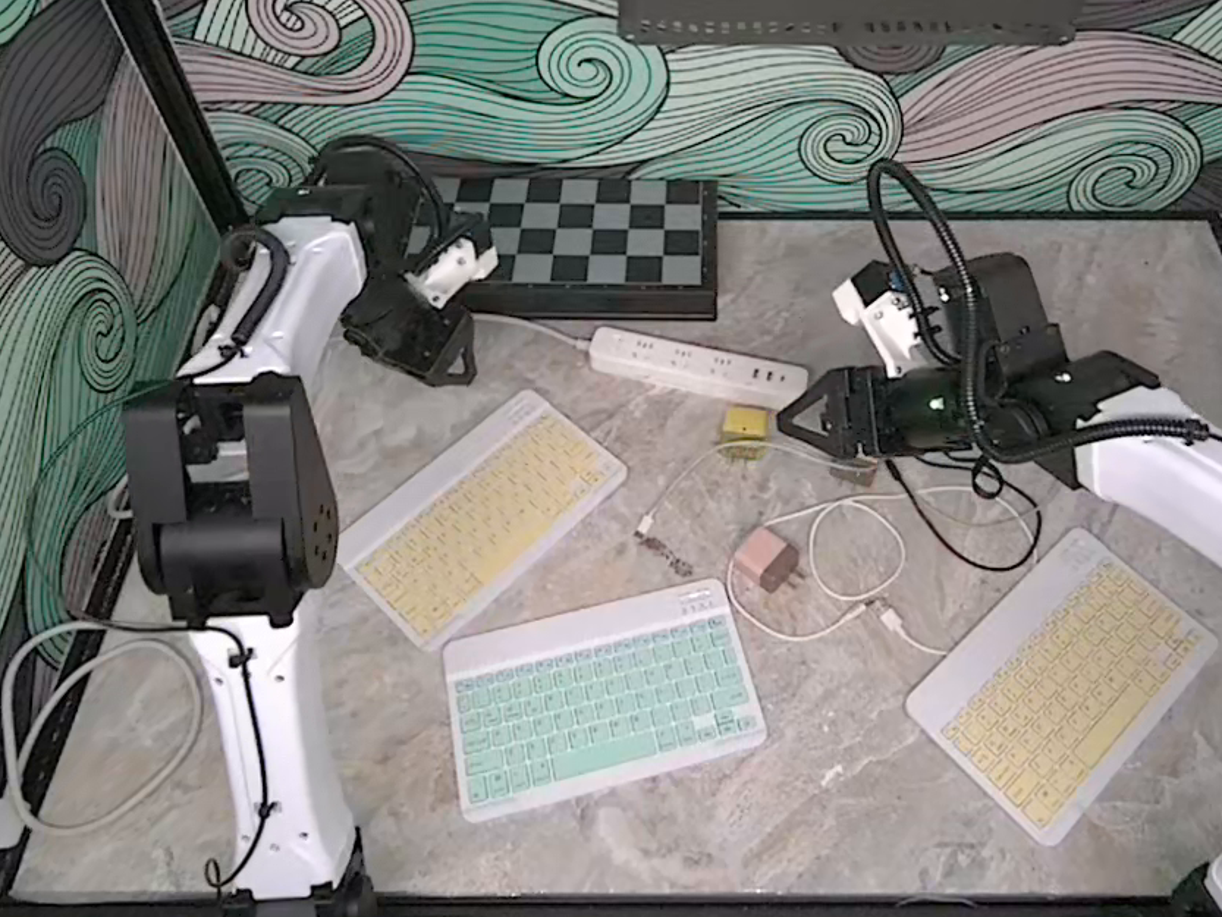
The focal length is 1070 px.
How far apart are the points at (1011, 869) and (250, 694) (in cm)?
56.5
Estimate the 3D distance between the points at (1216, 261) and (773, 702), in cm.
73.4
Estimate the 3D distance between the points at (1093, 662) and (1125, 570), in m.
0.101
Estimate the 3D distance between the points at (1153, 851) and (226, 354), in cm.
75.6
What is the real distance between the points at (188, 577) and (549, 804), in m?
0.381
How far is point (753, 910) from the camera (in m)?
0.782
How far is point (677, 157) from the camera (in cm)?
120.9
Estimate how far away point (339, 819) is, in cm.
67.2
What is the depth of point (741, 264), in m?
1.205
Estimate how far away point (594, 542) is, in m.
0.975
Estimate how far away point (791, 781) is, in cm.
84.0
